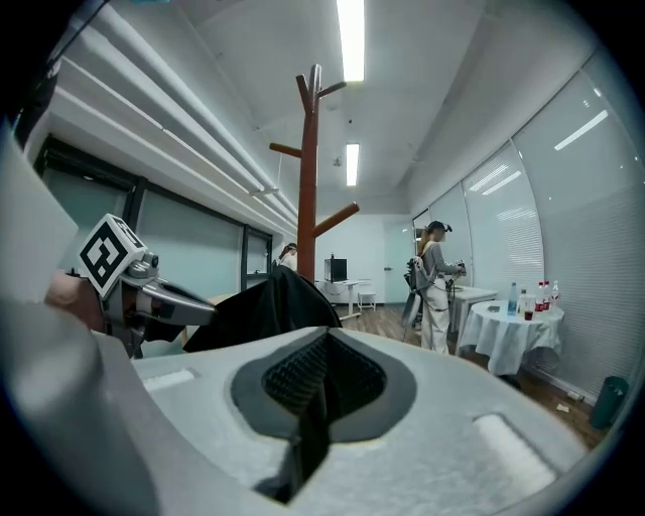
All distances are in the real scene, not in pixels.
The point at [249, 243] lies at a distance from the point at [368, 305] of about three hundred thirty-six centimetres.
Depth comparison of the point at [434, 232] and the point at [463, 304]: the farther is the point at [434, 232].
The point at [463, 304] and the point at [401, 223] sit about three hundred twenty-eight centimetres from each other.
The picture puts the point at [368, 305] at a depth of four hundred two centimetres.
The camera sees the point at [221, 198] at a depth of one hundred fifty-eight centimetres.
